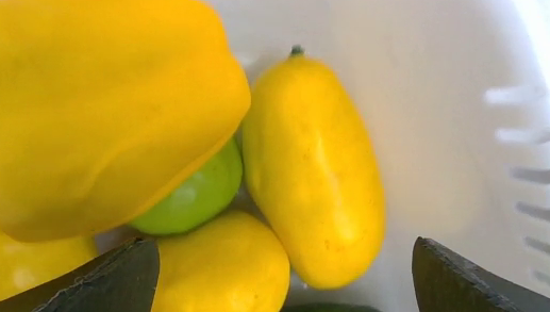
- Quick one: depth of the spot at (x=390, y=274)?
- 248 millimetres
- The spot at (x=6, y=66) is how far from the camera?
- 114 millimetres
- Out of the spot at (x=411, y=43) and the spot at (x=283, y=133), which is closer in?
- the spot at (x=411, y=43)
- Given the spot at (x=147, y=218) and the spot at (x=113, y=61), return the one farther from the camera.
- the spot at (x=147, y=218)
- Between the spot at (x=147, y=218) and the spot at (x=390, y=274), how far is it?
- 138 millimetres
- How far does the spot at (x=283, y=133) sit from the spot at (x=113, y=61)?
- 86 millimetres
